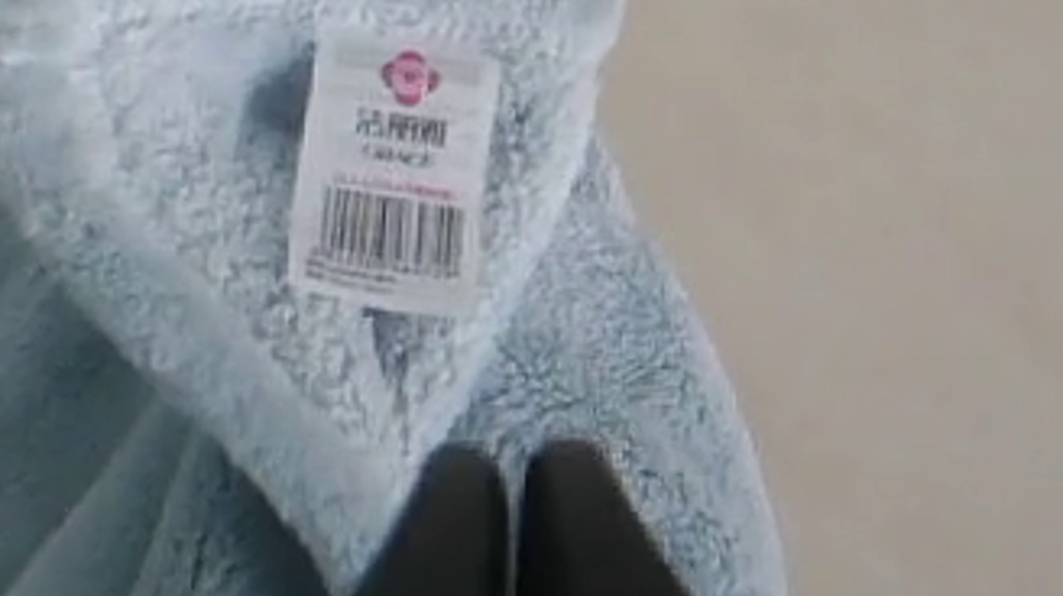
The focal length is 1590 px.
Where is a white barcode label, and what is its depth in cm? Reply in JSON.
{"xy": [390, 179], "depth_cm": 25.1}
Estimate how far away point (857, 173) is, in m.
0.35
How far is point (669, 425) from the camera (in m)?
0.31
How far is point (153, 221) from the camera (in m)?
0.23
